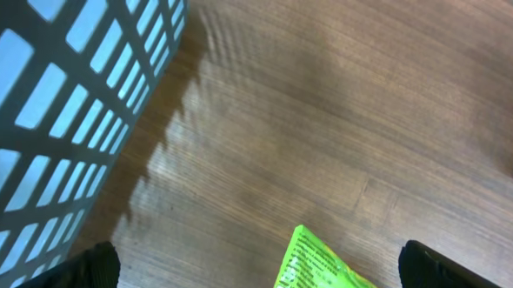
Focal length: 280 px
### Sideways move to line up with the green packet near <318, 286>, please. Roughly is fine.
right: 5 centimetres

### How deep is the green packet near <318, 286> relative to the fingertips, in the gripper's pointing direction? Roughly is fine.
roughly 10 centimetres

